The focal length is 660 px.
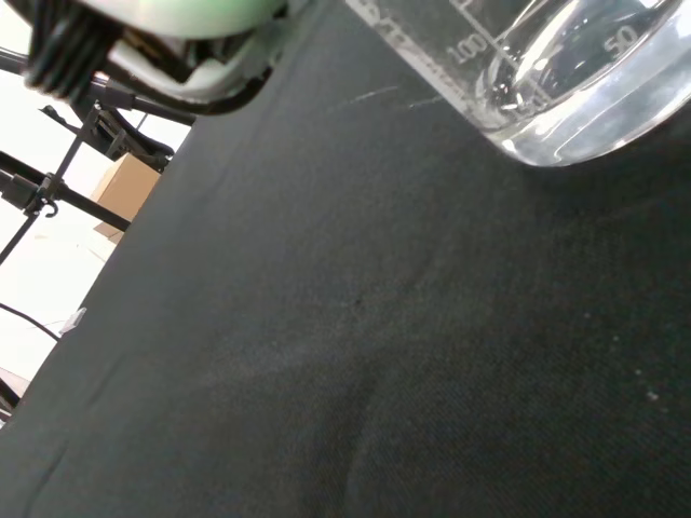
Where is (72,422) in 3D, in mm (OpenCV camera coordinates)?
(-148, 88, 358)

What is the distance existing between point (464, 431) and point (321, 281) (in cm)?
9.8

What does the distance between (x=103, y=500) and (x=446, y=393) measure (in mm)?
178

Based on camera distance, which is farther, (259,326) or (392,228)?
(259,326)

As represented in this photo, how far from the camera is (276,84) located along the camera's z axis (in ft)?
1.49

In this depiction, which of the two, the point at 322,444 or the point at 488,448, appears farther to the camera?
the point at 322,444

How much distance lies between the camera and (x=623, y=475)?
3.72 inches

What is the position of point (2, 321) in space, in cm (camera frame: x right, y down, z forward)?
(-116.5, 20.6, 224.5)

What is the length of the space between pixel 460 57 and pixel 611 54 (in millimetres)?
28

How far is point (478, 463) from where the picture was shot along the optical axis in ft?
0.38

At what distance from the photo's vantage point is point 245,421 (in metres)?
0.20

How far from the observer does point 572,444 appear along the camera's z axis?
0.341 feet

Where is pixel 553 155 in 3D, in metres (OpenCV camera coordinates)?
(0.044, -0.022, 0.143)

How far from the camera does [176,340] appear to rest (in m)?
0.30

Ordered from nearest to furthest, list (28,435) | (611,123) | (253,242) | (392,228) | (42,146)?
(611,123)
(392,228)
(253,242)
(28,435)
(42,146)

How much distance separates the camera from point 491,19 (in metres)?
0.12

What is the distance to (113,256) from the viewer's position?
58.7cm

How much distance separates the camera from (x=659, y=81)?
0.416ft

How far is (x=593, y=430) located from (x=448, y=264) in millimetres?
65

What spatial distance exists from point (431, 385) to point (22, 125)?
2844 mm

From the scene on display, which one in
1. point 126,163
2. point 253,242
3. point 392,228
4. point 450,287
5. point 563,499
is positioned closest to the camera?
point 563,499

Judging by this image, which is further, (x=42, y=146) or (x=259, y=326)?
(x=42, y=146)

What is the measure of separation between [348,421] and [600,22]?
100mm
